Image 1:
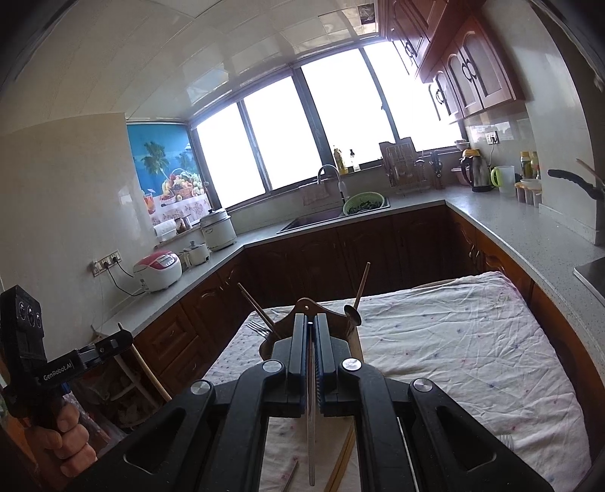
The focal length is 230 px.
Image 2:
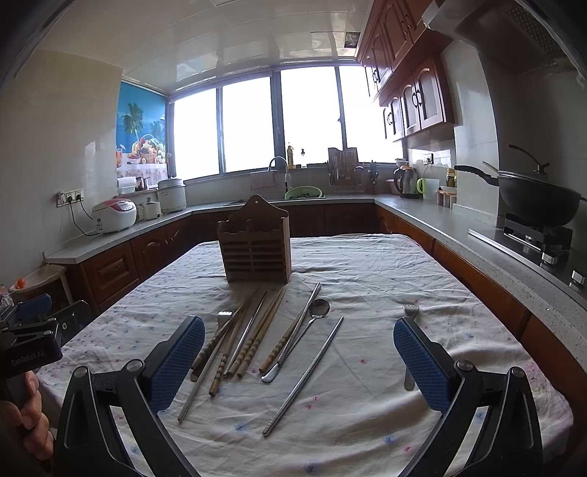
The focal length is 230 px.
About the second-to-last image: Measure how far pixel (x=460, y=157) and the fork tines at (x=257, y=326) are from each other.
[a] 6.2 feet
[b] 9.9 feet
[a]
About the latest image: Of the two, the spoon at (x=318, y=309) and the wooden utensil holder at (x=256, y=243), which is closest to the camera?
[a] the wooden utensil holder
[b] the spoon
[b]
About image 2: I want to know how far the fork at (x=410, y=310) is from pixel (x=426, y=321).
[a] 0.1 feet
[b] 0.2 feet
[a]
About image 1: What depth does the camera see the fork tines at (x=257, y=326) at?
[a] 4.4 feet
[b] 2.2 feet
[b]
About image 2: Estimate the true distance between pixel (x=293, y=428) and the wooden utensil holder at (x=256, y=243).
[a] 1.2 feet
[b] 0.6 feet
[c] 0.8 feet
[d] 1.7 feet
[a]
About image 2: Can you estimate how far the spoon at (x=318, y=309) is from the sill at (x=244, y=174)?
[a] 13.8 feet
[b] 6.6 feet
[b]
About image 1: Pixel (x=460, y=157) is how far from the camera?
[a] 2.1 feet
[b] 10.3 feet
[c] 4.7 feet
[c]
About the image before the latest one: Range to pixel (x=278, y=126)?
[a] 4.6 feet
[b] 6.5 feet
[b]
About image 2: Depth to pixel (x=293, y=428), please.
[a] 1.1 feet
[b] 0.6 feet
[b]
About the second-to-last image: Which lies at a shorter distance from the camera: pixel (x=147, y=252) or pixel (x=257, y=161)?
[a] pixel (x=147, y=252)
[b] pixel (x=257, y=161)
[a]
